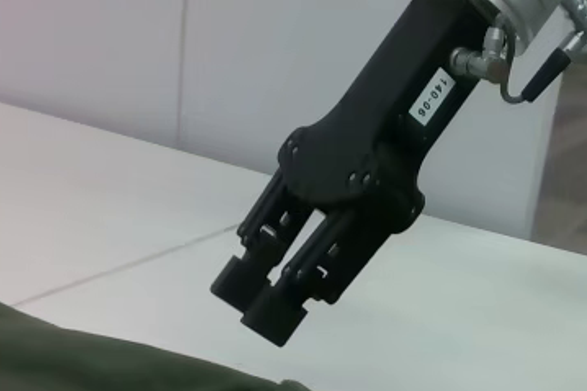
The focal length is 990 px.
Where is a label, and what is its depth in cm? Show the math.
Position in the image: (425, 105)
Edges: (417, 118), (448, 74)
Size in pixels = √((448 - 417)² + (118 - 74)²) = 54 px
Real size ≈ 2.4 cm
Distance = focal length · real size / size in pixels = 990 · 2.4 / 54 = 44.0 cm
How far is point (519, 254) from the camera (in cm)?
87.7
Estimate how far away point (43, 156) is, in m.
0.952
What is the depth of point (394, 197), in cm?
43.5
